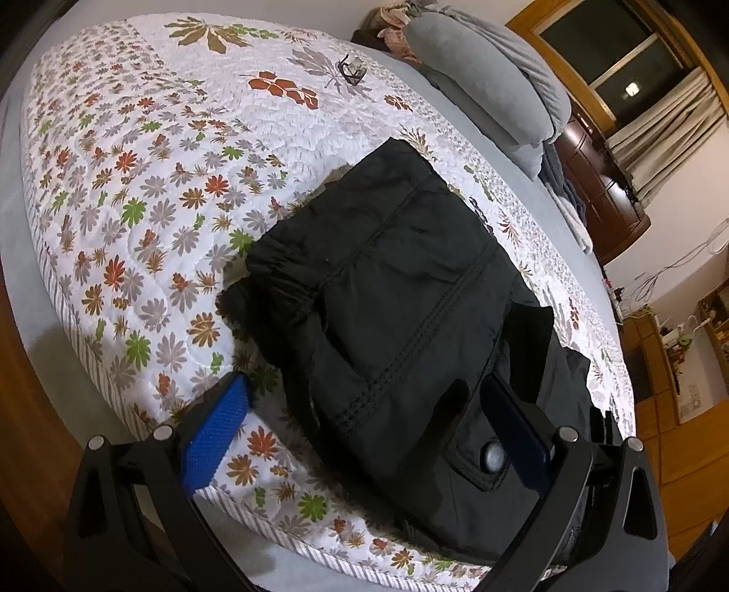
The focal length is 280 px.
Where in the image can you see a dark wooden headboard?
(601, 181)

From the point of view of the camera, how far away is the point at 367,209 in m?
0.119

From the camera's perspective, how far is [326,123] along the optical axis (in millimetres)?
213

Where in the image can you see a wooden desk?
(658,368)

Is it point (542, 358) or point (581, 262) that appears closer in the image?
point (542, 358)

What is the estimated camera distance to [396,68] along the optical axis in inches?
24.72

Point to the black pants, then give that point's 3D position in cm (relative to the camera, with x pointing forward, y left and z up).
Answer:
[391,291], at (10.5, -1.0, 0.3)

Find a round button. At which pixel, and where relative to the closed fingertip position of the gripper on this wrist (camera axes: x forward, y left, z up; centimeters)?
[494, 456], offset (-2.0, -6.4, -4.3)

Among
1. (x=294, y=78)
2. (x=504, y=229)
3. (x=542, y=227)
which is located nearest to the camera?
(x=294, y=78)

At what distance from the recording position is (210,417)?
7.6 cm

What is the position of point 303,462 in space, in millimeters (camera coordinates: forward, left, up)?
(100, 26, -68)

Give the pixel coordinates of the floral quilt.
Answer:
[136, 159]

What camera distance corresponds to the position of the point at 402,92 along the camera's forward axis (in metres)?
0.494

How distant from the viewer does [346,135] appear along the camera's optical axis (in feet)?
0.729

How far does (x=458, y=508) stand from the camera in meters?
0.093

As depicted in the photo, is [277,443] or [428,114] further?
[428,114]

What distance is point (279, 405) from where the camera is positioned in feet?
0.340

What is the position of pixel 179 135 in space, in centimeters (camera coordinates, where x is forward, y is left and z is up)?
(11.2, 10.5, 9.3)

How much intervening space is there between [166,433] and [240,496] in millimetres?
40

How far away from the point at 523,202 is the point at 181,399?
2.699 feet

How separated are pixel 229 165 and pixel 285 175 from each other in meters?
0.036

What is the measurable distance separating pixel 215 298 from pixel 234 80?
7.88 inches
